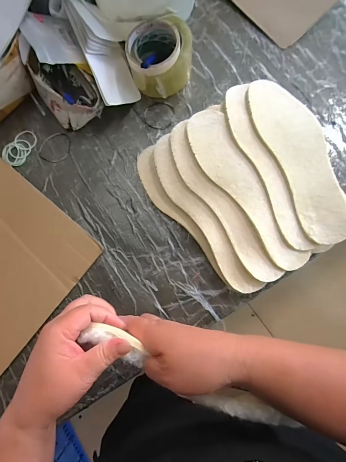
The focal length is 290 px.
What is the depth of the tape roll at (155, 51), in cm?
48.0
